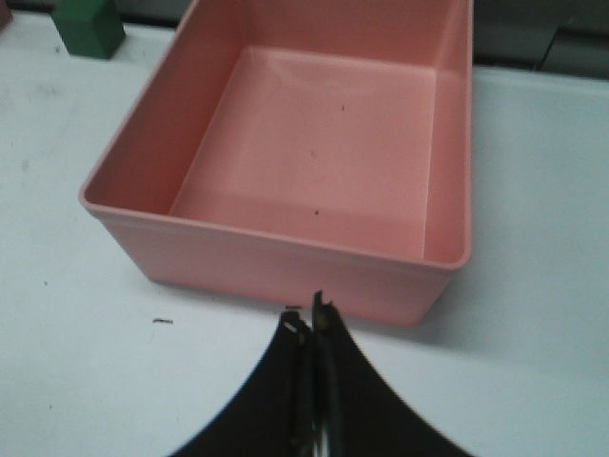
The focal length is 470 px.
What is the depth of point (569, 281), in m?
0.37
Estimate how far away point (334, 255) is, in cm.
27.5
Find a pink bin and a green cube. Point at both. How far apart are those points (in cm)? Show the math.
Pink bin: pixel (286, 162), depth ≈ 43.8 cm
Green cube: pixel (89, 26), depth ≈ 49.6 cm
Gap in the image plane ≈ 25.6 cm
Depth gap = 49.6 - 43.8 = 5.8 cm
Straight-line distance = sqrt(gap in the image plane^2 + depth gap^2) = sqrt(25.6^2 + 5.8^2) = 26.2 cm
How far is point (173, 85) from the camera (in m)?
0.38
